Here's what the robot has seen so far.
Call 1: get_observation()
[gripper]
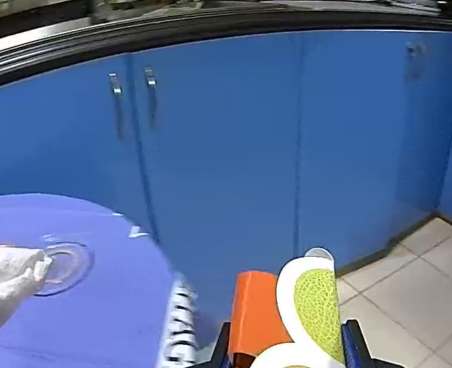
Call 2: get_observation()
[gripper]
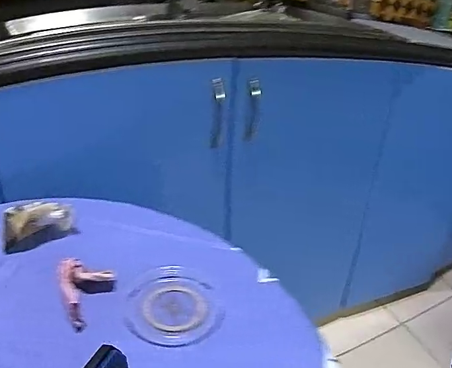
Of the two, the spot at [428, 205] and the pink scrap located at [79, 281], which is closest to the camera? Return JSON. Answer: {"estimate": "pink scrap located at [79, 281]"}
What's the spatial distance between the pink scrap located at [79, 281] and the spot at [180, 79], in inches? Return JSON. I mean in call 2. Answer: {"estimate_in": 12.8}
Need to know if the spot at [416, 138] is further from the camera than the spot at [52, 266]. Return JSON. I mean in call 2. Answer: {"estimate": true}
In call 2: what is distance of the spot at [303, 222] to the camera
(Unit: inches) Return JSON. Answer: {"estimate_in": 32.6}
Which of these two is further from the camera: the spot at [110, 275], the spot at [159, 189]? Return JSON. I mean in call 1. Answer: {"estimate": "spot at [159, 189]"}
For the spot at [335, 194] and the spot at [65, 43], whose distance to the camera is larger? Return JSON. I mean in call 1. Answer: {"estimate": "spot at [335, 194]"}
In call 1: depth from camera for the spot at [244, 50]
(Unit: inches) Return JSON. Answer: {"estimate_in": 29.4}
